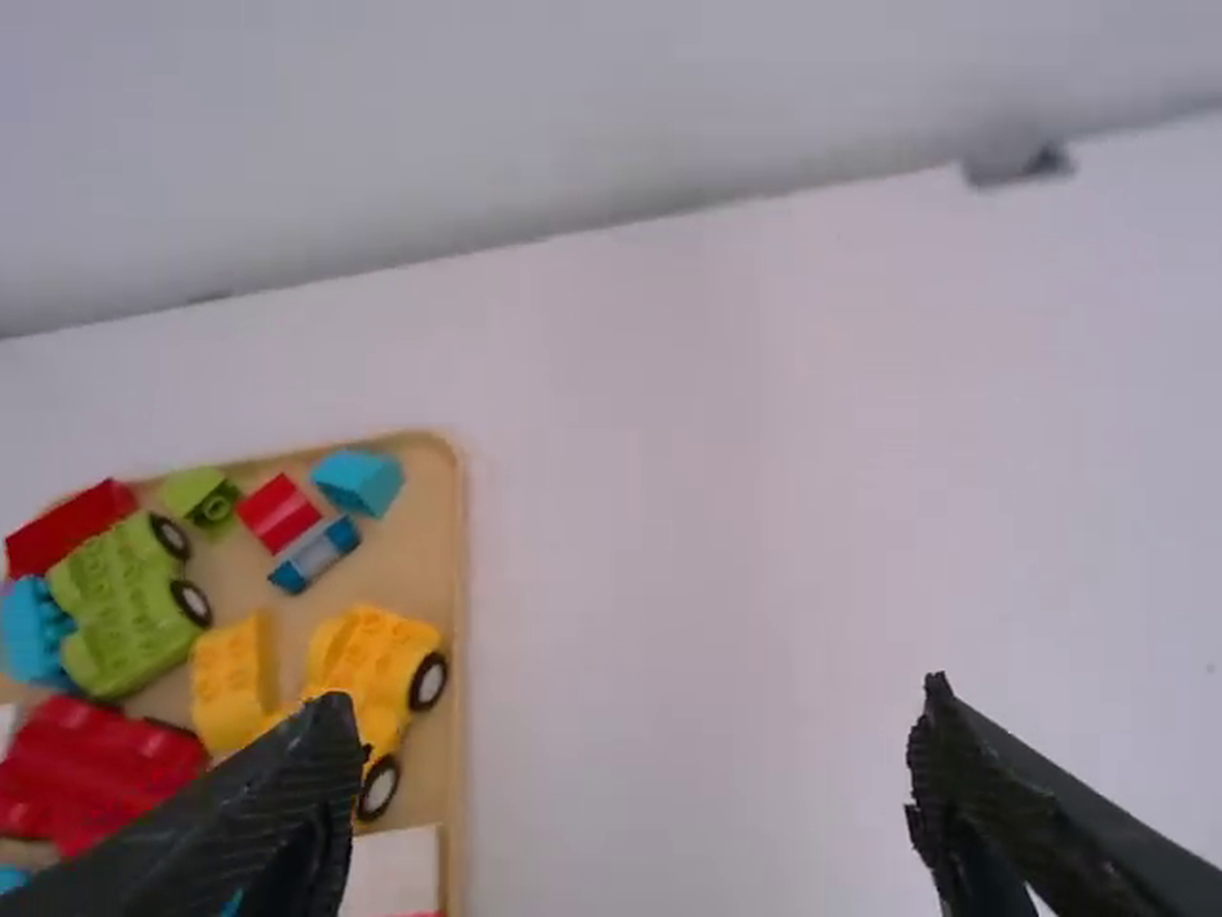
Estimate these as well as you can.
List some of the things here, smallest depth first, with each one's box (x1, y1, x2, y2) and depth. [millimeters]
- white toy block: [338, 825, 441, 917], 303 mm
- red toy block: [0, 695, 206, 856], 331 mm
- yellow toy car: [193, 604, 449, 823], 333 mm
- yellow toy block: [191, 611, 279, 757], 345 mm
- blue toy block: [0, 575, 76, 690], 371 mm
- green toy car: [46, 512, 212, 699], 374 mm
- red toy block: [237, 474, 323, 556], 389 mm
- blue toy block: [311, 449, 405, 518], 390 mm
- blue toy block: [267, 516, 361, 594], 391 mm
- wooden tray: [124, 432, 466, 917], 392 mm
- green toy block: [158, 468, 241, 539], 403 mm
- red toy block: [6, 478, 137, 581], 407 mm

